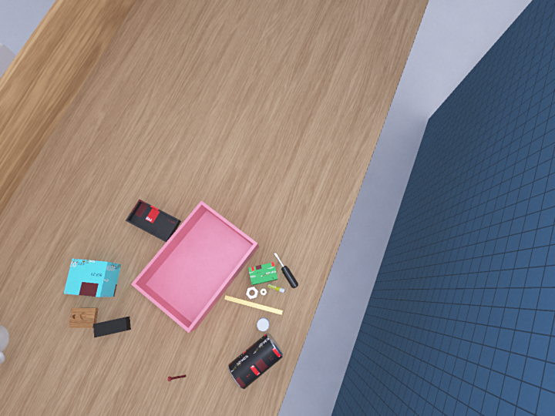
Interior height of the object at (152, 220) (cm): 1.6cm
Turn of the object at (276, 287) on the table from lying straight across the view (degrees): 19°
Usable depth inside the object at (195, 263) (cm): 6.3cm
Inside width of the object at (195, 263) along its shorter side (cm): 16.8cm
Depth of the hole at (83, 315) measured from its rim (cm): 0.6cm
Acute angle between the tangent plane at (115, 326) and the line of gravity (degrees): 90°
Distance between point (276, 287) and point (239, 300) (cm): 10.0cm
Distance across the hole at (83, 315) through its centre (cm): 1.6cm
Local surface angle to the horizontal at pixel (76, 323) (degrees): 1°
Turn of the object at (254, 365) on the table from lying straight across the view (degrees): 38°
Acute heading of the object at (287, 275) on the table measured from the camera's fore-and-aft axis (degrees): 31°
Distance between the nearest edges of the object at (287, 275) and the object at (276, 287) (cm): 1.8cm
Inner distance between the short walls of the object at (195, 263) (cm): 24.7cm
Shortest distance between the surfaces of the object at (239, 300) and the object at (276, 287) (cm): 4.3cm
